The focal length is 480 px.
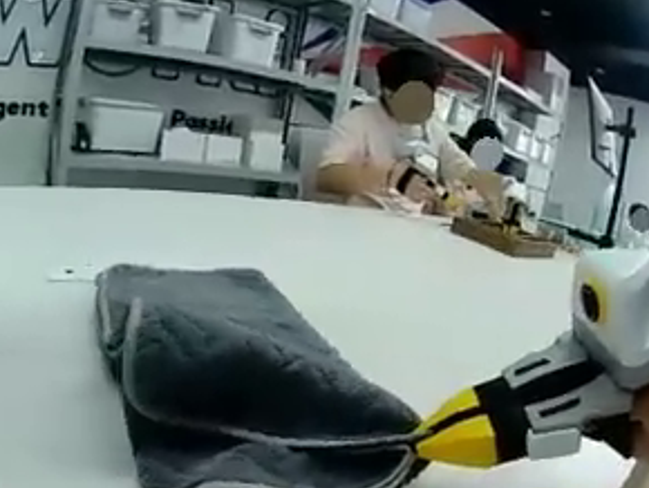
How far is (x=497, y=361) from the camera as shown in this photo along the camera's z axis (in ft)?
1.739

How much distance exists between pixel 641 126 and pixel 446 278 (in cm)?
562.3

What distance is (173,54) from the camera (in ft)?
6.654

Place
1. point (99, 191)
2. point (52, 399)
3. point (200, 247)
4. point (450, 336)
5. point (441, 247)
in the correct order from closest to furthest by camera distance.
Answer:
point (52, 399), point (450, 336), point (200, 247), point (99, 191), point (441, 247)

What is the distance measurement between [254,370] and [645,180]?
598.5cm

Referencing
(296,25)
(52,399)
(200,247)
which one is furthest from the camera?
(296,25)

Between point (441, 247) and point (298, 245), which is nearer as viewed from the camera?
point (298, 245)

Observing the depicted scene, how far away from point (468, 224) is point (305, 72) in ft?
5.893

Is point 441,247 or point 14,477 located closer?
point 14,477

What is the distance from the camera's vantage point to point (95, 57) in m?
2.168

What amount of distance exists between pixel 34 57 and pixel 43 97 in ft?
0.785

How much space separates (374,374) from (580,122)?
560.0 cm

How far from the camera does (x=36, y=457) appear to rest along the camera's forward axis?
21.6cm

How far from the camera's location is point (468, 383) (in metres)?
0.452

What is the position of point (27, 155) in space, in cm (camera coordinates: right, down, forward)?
(-155.7, -52.2, 215.4)

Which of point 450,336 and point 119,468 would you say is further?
point 450,336

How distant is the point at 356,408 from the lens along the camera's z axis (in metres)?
0.290

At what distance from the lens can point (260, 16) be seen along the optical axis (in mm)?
2712

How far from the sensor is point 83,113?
6.913 feet

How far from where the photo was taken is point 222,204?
3.593ft

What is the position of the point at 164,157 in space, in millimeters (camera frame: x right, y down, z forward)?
(-796, -451, 2284)

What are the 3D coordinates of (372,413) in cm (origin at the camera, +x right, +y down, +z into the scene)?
(3.3, 10.8, 29.4)

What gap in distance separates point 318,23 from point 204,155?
49.35 inches
